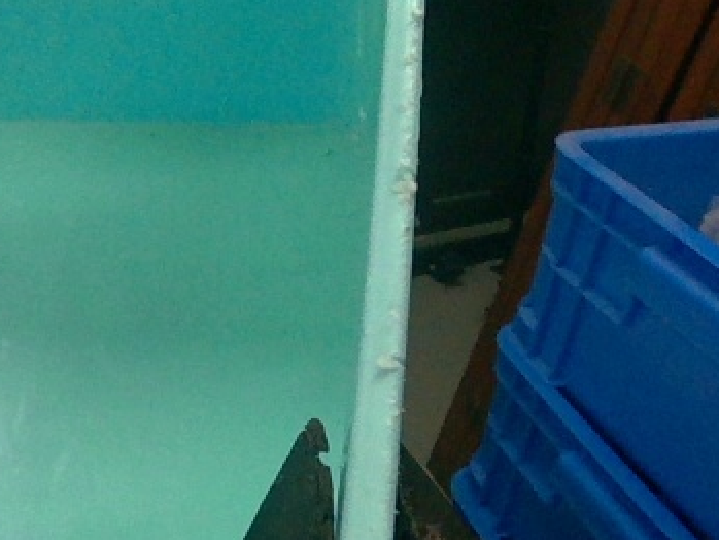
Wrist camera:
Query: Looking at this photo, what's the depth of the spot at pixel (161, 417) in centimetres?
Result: 17.4 centimetres
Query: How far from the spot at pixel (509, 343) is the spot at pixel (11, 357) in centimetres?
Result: 52.1 centimetres
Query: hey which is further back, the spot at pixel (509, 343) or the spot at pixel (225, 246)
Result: the spot at pixel (509, 343)
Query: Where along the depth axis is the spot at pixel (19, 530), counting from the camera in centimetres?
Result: 16.0 centimetres
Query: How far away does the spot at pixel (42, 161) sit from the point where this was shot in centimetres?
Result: 20.1 centimetres
